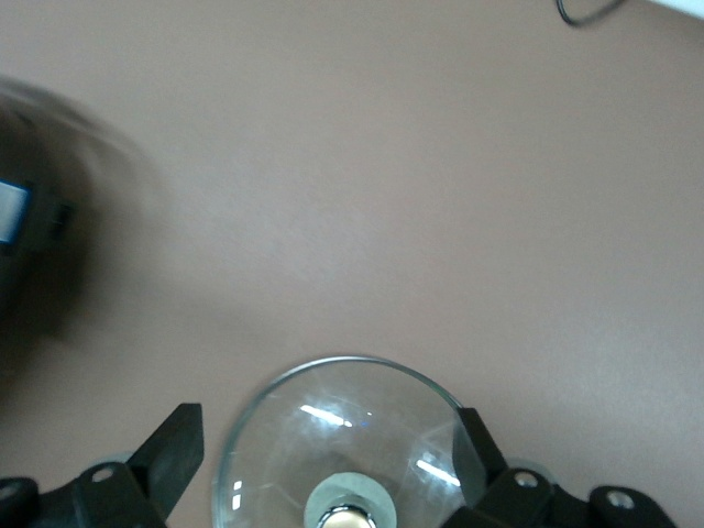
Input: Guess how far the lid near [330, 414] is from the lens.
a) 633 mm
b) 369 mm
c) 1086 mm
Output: b
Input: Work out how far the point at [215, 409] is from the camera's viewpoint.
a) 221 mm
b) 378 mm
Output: b
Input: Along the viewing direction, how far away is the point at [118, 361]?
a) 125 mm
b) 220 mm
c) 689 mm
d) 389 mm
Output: d
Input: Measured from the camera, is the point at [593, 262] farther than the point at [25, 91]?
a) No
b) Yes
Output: a
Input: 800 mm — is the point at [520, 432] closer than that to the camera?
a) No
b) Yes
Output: b
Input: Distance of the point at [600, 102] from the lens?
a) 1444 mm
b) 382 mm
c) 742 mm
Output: b
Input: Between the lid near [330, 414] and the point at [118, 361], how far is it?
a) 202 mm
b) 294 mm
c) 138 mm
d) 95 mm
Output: a
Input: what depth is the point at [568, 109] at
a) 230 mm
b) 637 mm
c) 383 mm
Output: c
